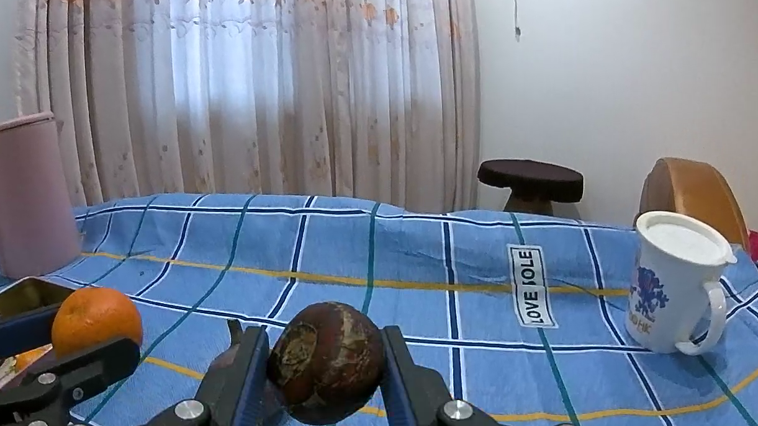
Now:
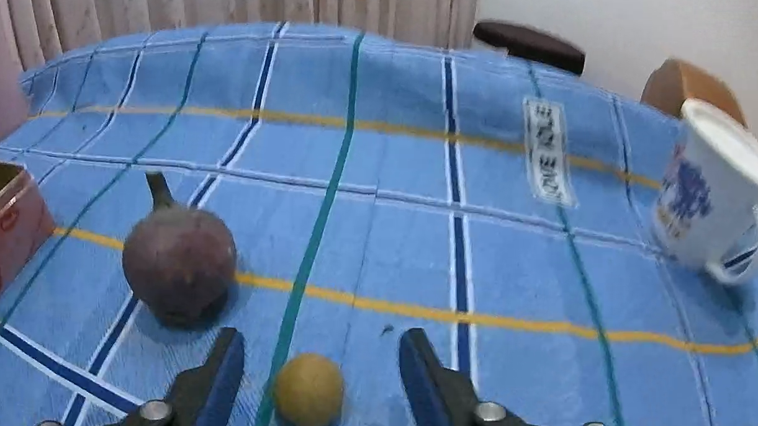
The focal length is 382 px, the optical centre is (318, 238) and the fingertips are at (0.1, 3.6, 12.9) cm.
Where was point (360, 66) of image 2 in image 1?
[377, 233]
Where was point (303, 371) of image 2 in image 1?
out of view
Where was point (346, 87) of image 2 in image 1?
[366, 251]
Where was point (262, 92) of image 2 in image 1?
[297, 257]
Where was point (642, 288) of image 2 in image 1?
[613, 377]
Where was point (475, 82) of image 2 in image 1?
[468, 239]
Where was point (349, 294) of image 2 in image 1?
[375, 408]
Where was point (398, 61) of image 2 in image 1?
[407, 227]
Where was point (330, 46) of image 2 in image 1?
[351, 217]
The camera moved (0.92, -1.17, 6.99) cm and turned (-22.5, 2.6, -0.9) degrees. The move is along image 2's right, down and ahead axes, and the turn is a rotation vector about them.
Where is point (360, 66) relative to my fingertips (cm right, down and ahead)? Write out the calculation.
Same point in image 1: (377, 233)
Lens distortion: small
Without the rotation = (377, 233) rotated by (22.5, -2.6, 0.9) degrees = (365, 75)
Disparity in y = 75 - 66 = 9 px, too small to triangulate
Depth by eye ≈ 28.2 cm
Right of the camera ≈ 3.4 cm
Down from the camera ≈ -13.8 cm
From the fingertips = (right, down, depth) - fingertips = (3.4, -13.8, 28.2) - (0.1, 3.6, 12.9) = (3.3, -17.4, 15.3) cm
Would closing now pinch that exact spot? no
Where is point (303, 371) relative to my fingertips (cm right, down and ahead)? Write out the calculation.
Same point in image 1: out of view, so can't triangulate
Depth by eye ≈ 12.5 cm
Right of the camera ≈ -0.5 cm
Down from the camera ≈ 4.6 cm
From the fingertips = (right, down, depth) - fingertips = (-0.5, 4.6, 12.5) - (0.1, 3.6, 12.9) = (-0.6, 1.0, -0.4) cm
Would closing now pinch that exact spot? yes
